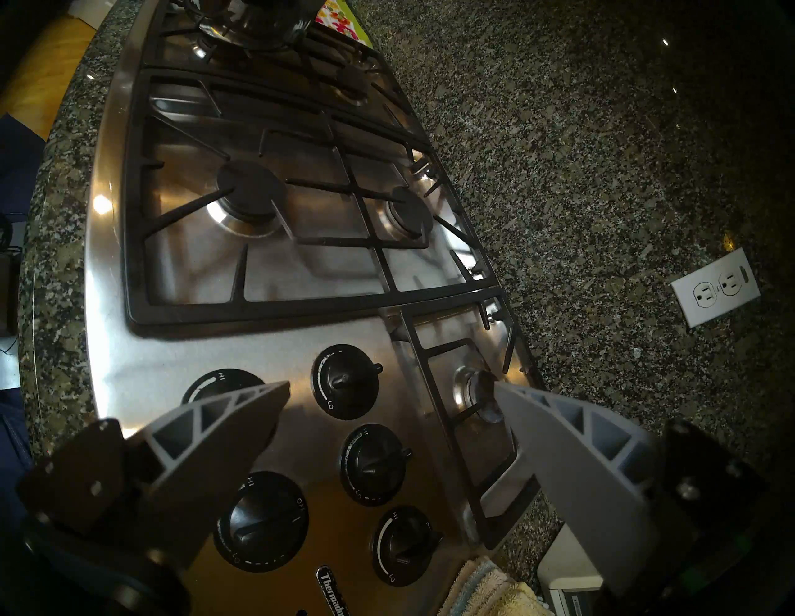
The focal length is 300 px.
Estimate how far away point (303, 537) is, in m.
0.196
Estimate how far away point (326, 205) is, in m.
0.333
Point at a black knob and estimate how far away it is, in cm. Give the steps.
Pixel: (344, 383)
Edges: (338, 419), (351, 345)
Span in pixels = √((351 − 338)² + (419 − 345)²) = 75 px
Actual span ≈ 6.7 cm
Distance from the camera = focal length × actual span ÷ span in pixels = 300 × 6.7 ÷ 75 = 26.8 cm
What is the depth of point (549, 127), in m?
0.456
